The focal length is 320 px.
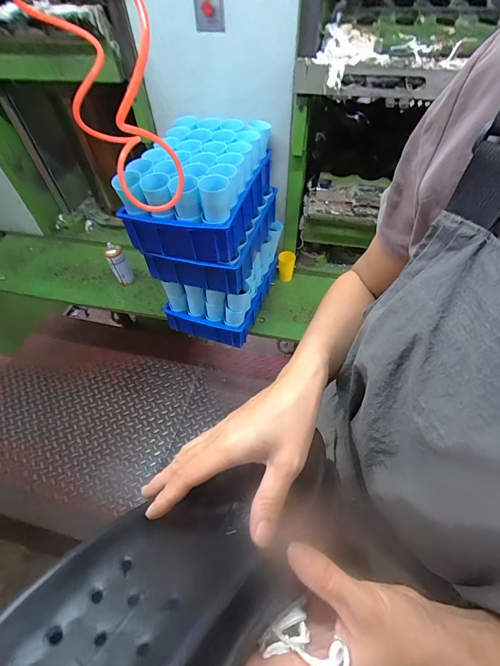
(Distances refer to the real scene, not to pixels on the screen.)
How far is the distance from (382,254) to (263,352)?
1.334 m

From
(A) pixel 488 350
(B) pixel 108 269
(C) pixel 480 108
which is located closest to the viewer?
(A) pixel 488 350

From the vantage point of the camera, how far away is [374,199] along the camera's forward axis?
0.951 meters

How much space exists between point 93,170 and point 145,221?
69.2 cm

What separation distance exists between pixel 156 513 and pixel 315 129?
4.267ft

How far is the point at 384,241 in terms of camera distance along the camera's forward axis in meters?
0.302

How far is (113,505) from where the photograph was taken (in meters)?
1.128

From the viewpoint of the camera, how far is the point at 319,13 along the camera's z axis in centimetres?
69.0

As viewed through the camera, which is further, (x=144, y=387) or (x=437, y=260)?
(x=144, y=387)

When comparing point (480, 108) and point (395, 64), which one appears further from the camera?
point (395, 64)

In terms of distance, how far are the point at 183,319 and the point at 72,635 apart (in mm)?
835

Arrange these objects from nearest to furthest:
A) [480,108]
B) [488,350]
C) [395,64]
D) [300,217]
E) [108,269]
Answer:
[488,350]
[480,108]
[395,64]
[300,217]
[108,269]

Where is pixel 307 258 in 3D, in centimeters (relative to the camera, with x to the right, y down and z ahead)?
(21.2, -27.5, 117.3)

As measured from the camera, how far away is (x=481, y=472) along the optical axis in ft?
0.591

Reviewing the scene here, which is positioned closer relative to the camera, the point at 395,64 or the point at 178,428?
the point at 395,64

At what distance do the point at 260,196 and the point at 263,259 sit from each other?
0.197 m

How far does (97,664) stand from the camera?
0.170 meters

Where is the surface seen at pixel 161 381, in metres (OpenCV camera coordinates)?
(-0.387, 0.212, 1.401)

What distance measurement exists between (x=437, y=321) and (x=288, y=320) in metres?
0.879

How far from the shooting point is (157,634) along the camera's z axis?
0.593ft

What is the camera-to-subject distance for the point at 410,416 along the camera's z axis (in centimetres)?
22.3

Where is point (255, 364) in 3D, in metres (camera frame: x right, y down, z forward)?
(0.026, 0.139, 1.428)

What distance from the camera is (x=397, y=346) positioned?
0.224m
